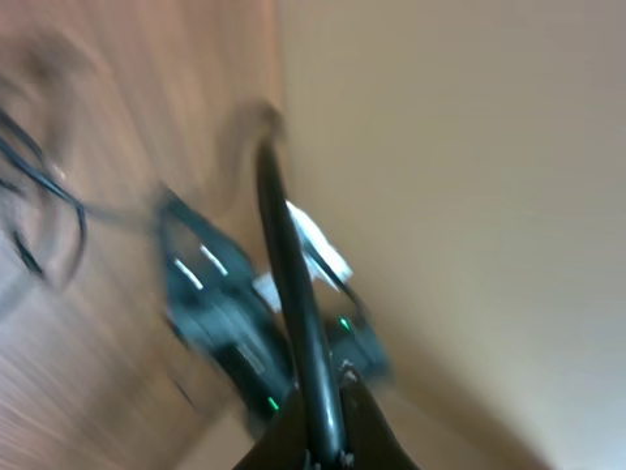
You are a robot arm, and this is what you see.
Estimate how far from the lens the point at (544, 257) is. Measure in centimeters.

52.0 cm

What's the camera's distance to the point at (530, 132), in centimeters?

42.9 cm

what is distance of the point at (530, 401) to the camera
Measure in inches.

29.1 in

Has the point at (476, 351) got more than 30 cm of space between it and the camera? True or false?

true

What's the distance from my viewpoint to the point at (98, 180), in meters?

0.451 m

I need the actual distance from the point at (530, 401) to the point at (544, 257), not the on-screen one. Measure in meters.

0.364 m

